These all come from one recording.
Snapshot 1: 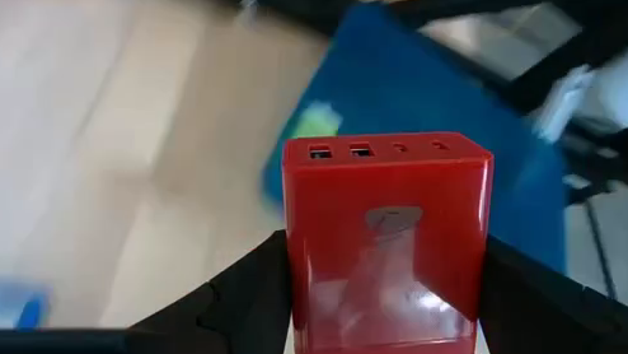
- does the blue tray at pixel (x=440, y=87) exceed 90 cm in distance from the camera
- No
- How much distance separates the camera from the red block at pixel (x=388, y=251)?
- 8.8 cm
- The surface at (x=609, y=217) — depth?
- 211.5 cm
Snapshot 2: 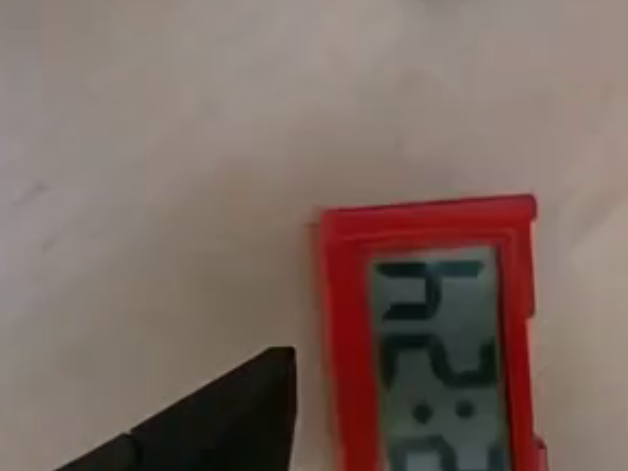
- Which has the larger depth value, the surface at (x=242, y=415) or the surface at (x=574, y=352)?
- The surface at (x=574, y=352)
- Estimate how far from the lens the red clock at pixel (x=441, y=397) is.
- 11.3 cm
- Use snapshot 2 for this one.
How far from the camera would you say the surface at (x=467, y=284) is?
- 11.3 cm
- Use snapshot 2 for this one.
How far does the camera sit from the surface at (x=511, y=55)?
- 12.6 cm
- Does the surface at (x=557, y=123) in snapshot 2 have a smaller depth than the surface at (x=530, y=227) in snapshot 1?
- Yes
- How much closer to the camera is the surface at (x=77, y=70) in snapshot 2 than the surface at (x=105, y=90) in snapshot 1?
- 17.0 cm
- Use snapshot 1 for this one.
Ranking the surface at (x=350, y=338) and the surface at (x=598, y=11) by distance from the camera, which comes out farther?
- The surface at (x=598, y=11)
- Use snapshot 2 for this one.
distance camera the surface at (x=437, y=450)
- 11.3 cm
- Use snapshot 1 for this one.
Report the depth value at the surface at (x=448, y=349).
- 9.5 cm
